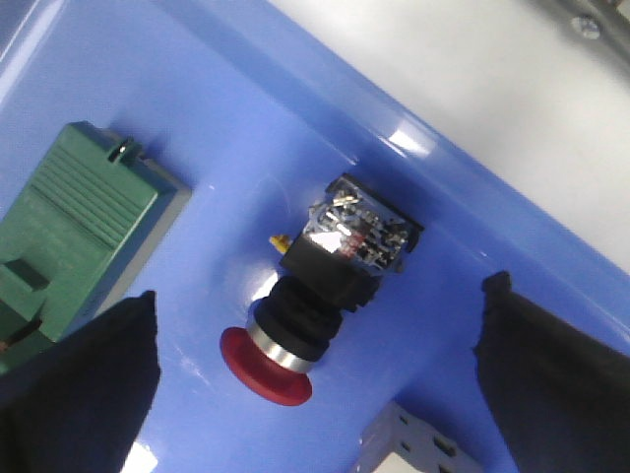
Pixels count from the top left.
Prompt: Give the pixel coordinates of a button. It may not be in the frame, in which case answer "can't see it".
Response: (312, 295)

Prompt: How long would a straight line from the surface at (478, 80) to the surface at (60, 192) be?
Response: about 6.2 inches

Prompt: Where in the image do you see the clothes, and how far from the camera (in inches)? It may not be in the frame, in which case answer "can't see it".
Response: can't see it

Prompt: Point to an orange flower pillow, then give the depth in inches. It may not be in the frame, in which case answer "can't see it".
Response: can't see it

